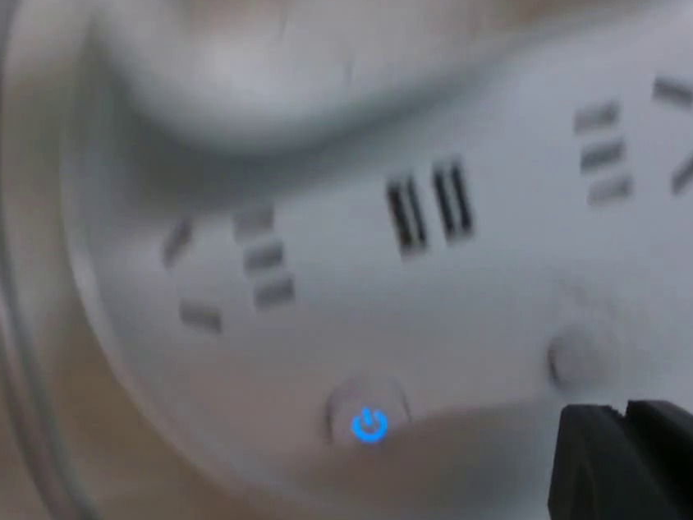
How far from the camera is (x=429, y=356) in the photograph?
5.67 inches

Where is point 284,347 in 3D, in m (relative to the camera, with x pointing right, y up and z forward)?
(-0.012, -0.017, 0.144)

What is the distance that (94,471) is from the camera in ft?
0.565

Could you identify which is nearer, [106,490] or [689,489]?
[689,489]

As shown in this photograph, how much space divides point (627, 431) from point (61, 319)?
0.390 feet

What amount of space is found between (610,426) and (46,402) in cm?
12.3

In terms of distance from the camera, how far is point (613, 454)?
98 mm

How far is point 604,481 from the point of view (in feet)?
0.301

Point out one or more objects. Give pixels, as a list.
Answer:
- blue-lit power button (369, 425)
- plain round button (578, 358)

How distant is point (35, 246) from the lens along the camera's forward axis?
16.0cm

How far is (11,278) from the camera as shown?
162 mm

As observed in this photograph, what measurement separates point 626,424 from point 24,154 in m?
0.127

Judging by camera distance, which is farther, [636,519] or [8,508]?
[8,508]

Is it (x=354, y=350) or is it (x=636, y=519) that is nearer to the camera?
(x=636, y=519)

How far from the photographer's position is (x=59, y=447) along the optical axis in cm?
17.1

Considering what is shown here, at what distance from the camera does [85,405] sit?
0.168 m

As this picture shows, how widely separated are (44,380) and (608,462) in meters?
0.124

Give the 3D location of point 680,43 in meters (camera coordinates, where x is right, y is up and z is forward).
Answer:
(0.060, 0.039, 0.135)
